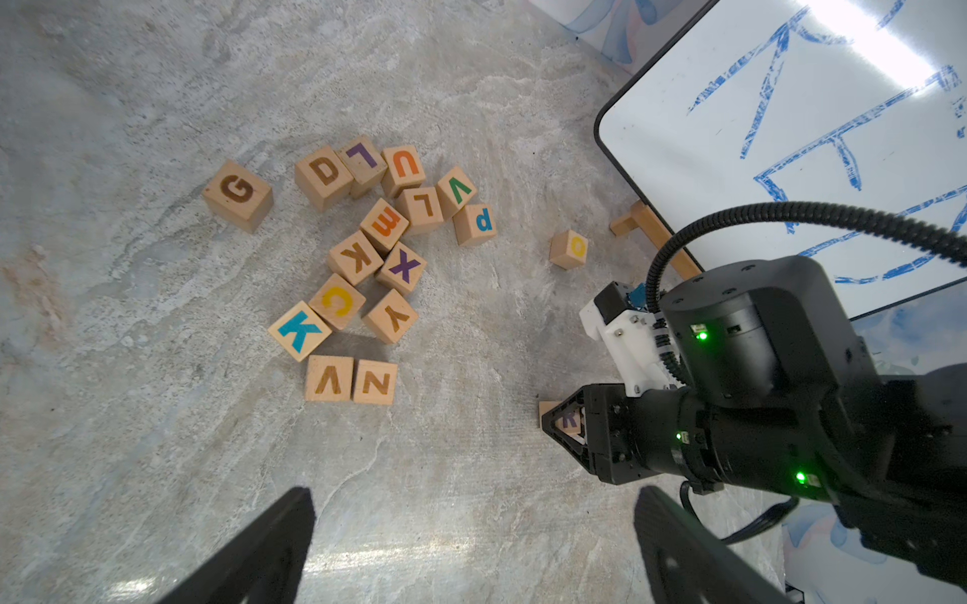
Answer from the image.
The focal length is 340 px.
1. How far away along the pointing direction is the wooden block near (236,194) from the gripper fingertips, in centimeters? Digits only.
17.3
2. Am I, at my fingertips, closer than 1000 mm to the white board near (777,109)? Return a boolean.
true
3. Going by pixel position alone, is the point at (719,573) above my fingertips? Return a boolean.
false
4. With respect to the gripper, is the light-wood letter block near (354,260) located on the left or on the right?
left
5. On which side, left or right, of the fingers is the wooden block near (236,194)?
left
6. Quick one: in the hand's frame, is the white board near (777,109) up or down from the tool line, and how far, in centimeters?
10.1 up
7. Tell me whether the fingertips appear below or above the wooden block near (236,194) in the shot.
below
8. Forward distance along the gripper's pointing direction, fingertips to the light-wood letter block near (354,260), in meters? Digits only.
0.182
